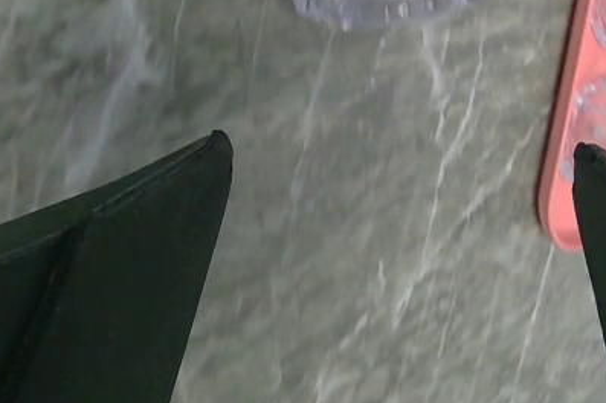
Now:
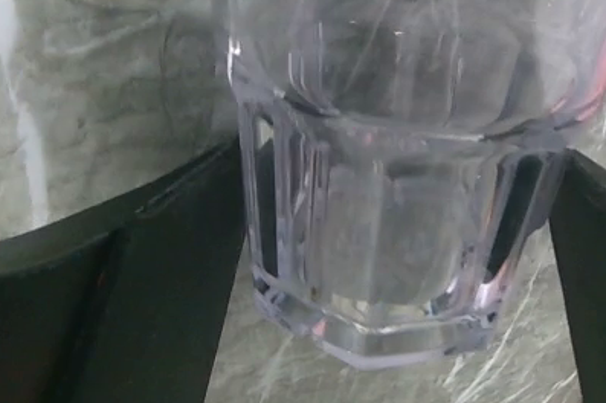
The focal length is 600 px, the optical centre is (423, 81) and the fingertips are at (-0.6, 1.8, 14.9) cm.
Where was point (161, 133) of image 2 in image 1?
out of view
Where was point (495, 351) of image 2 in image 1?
[466, 111]
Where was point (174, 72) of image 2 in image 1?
out of view
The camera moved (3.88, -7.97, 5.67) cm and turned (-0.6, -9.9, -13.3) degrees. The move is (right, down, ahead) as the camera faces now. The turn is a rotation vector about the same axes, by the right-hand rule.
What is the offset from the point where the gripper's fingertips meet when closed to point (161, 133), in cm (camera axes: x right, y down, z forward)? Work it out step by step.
In image 1: out of view, so can't triangulate
Estimated depth ≈ 14.2 cm
Right of the camera = (x − centre x) × depth ÷ focal length = (161 − 423) × 14.2 ÷ 600 = -6.2 cm
Down from the camera = (y − centre y) × depth ÷ focal length = (133 − 81) × 14.2 ÷ 600 = 1.2 cm
From the fingertips = (right, down, depth) − fingertips = (-6.2, 1.2, 14.2) − (-0.6, 1.8, 14.9) = (-5.6, -0.6, -0.7) cm
Would the fingertips close on that exact spot? no
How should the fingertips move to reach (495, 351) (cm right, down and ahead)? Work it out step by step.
In image 1: (466, 111)
Lens distortion: small
Without the rotation = (466, 111) rotated by (0.6, 9.9, 13.3) degrees = (564, 127)
Disparity in y = 127 − 351 = -224 px
Pixels from centre = 127 − 81 = 46 px
Depth = (focal length × move down − pixels from centre × move ahead) ÷ disparity = (600 × (-7.97) − 46 × 5.67) ÷ (-224) = (-4782 − 260.82) ÷ (-224) = -5042.82 ÷ (-224) = 22.5 cm
Right of the camera = (x − centre x) × depth ÷ focal length = (495 − 423) × 22.5 ÷ 600 = 2.7 cm
Down from the camera = (y − centre y) × depth ÷ focal length = (351 − 81) × 22.5 ÷ 600 = 10.1 cm
From the fingertips = (right, down, depth) − fingertips = (2.7, 10.1, 22.5) − (-0.6, 1.8, 14.9) = (3.3, 8.3, 7.6) cm
Would the fingertips close on that exact spot? no
